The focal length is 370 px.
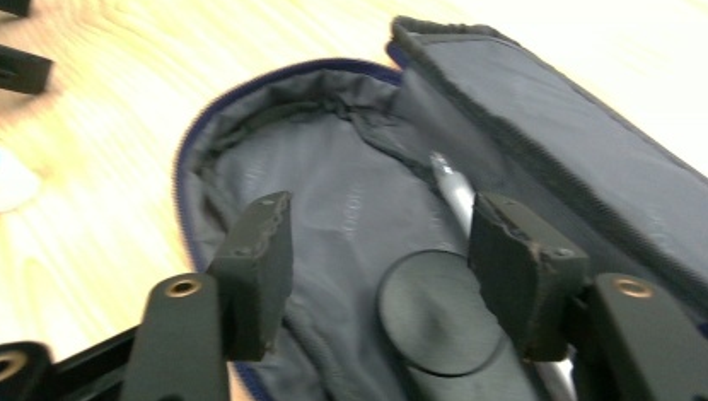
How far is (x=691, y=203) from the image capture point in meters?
0.146

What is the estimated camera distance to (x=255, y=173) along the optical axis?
0.561 feet

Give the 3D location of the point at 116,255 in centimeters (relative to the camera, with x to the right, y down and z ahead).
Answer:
(-11.3, 2.6, 17.5)

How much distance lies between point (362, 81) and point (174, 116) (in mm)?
116

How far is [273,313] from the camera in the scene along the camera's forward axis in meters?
0.082

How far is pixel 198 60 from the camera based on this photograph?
0.807ft

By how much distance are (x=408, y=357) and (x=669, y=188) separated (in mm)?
126

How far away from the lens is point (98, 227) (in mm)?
182

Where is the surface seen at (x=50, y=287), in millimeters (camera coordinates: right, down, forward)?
(-138, 40, 167)

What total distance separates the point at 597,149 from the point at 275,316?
0.151 m

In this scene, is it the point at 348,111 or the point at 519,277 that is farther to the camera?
the point at 348,111

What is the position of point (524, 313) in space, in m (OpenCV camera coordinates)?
(0.034, 0.023, 0.074)

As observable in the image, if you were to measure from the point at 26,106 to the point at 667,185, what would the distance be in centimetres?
34.4

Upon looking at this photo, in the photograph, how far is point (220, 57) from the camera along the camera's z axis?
0.248 meters

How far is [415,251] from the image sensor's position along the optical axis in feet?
0.486

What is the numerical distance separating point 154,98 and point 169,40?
2.26 inches

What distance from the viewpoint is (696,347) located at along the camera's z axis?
52mm

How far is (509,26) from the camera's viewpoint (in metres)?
0.261

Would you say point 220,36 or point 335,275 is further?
point 220,36

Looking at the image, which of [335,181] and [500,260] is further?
[335,181]

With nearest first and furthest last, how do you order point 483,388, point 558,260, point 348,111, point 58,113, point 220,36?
point 558,260 < point 483,388 < point 348,111 < point 58,113 < point 220,36

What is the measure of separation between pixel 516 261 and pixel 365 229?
0.315 feet

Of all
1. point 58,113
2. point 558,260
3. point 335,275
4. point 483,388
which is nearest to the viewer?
point 558,260
